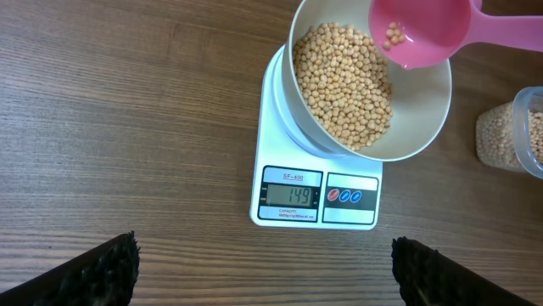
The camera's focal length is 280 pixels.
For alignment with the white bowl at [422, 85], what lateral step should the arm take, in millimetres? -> 154 mm right to line up with the white bowl at [422, 85].
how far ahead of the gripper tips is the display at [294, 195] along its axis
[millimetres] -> 169 mm forward.
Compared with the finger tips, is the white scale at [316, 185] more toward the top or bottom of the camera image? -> The white scale at [316, 185] is nearer the top of the camera image than the finger tips.
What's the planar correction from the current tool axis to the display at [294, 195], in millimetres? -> In the gripper's frame, pointing the fingers straight at the display at [294, 195] calls for a shift of 23 mm right and 95 mm down.
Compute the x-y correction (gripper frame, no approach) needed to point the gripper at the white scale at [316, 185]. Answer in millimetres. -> The sideways and vertical offset from the gripper's axis to the white scale at [316, 185] is 46 mm right and 89 mm down.
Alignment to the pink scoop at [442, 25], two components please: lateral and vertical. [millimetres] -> About 124 mm right and 69 mm up.
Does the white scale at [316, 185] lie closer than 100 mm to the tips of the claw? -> No.
